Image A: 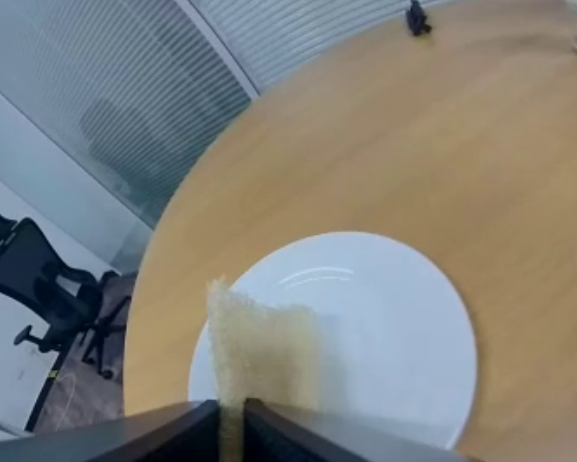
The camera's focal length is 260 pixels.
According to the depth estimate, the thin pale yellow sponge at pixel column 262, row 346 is 11.3 centimeters from the camera.
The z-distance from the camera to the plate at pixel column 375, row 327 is 11.7 centimeters.
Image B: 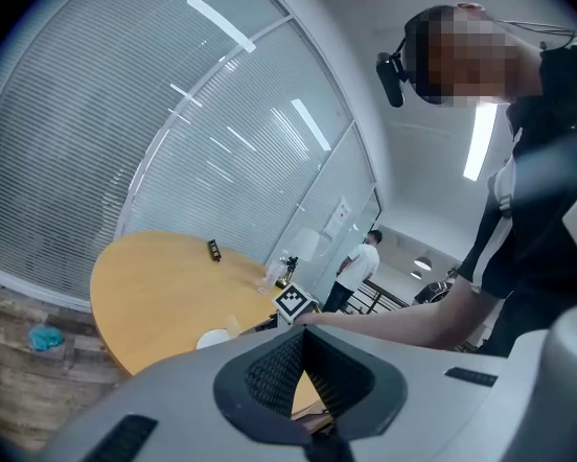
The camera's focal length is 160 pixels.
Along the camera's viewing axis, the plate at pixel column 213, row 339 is 30.5 centimeters out.
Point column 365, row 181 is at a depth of 190.8 centimeters.
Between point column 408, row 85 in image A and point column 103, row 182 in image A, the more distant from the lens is point column 103, row 182 in image A.
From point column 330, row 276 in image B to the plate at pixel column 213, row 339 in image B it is 229.8 centimeters.
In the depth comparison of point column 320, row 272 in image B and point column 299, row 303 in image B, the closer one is point column 299, row 303 in image B.
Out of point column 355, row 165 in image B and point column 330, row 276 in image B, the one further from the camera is point column 330, row 276 in image B.
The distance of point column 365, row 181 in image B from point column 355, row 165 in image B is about 38.6 centimeters.
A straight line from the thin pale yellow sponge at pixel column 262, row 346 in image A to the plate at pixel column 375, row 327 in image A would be 5.3 centimeters long.
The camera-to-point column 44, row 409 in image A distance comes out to 131.7 centimeters.
